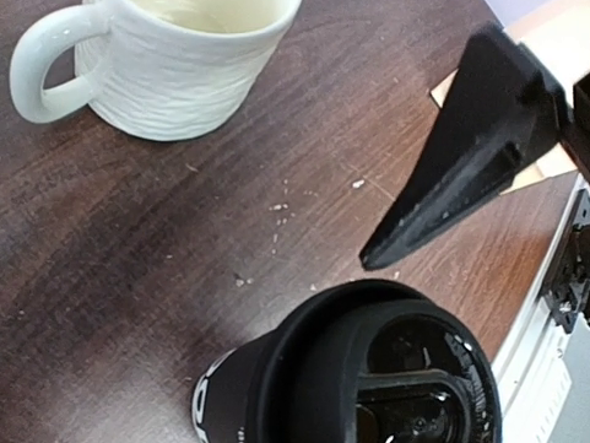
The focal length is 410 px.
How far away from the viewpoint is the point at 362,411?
0.094 metres

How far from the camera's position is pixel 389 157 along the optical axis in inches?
11.22

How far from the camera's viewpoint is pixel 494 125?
0.087 meters

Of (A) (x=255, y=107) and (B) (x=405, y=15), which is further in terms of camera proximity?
(B) (x=405, y=15)

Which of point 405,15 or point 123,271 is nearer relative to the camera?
point 123,271

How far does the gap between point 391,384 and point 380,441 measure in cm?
1.5

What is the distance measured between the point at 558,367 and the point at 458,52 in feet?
1.097

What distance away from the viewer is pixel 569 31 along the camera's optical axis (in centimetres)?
21.7

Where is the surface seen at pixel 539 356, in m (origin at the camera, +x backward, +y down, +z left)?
(-0.324, 0.122, -0.229)

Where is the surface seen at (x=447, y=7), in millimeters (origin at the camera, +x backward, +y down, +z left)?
(-385, -233, -159)

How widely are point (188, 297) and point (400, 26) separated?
29.1cm

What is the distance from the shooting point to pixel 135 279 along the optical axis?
0.189 meters

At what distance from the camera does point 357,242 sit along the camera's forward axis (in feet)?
0.836

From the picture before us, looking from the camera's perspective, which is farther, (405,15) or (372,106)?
(405,15)

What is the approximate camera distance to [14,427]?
143mm

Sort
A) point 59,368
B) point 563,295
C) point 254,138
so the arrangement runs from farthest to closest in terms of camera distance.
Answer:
point 563,295, point 254,138, point 59,368

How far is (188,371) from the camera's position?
0.621 ft

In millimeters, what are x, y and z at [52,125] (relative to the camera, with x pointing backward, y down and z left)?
(-185, -51, 125)

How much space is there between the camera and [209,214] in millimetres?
214

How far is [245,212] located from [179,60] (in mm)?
97

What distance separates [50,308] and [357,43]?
0.274 m

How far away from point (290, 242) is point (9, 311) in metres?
0.153

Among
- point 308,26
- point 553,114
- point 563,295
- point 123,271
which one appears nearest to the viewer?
point 553,114
